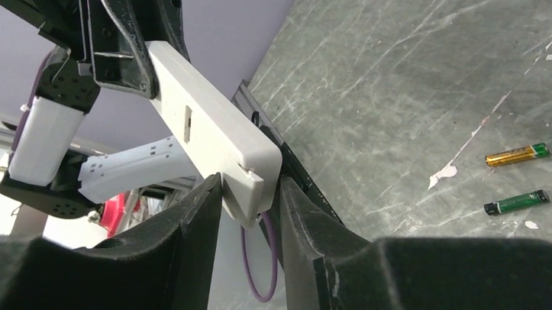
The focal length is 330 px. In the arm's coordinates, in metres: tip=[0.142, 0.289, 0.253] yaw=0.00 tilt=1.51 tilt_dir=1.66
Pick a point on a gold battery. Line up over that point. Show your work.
Gold battery: at (529, 153)
Going straight down, the gripper lands at: (249, 182)
Error right in the image ≈ 0.050 m
Error up in the image ≈ 0.071 m
Image right, in the arm's axes = (cos(yaw), sin(yaw)) = (cos(0.00), sin(0.00)) = (1.000, 0.000)
Image up, in the arm's axes = (-sin(yaw), cos(yaw)) = (0.000, 1.000)
Move = error right · image right + error up · image up = 0.050 · (1.000, 0.000) + 0.071 · (0.000, 1.000) = (0.050, 0.071) m
Target = tip + move = (0.142, 0.289) + (0.050, 0.071) = (0.192, 0.360) m
Distance to move = √(0.050² + 0.071²) = 0.087 m
Already lined up (within 0.02 m)? 0.087 ≥ 0.02, so no
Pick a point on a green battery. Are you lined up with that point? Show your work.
Green battery: at (529, 199)
Going straight down, the gripper lands at: (249, 182)
Error right in the image ≈ 0.036 m
Error up in the image ≈ 0.037 m, ignoring height (the point only appears below the landing spot because of the viewpoint)
Image right, in the arm's axes = (cos(yaw), sin(yaw)) = (cos(0.00), sin(0.00)) = (1.000, 0.000)
Image up, in the arm's axes = (-sin(yaw), cos(yaw)) = (0.000, 1.000)
Move = error right · image right + error up · image up = 0.036 · (1.000, 0.000) + 0.037 · (0.000, 1.000) = (0.036, 0.037) m
Target = tip + move = (0.142, 0.289) + (0.036, 0.037) = (0.178, 0.326) m
Distance to move = √(0.036² + 0.037²) = 0.052 m
Lined up (within 0.02 m)? 0.052 ≥ 0.02, so no
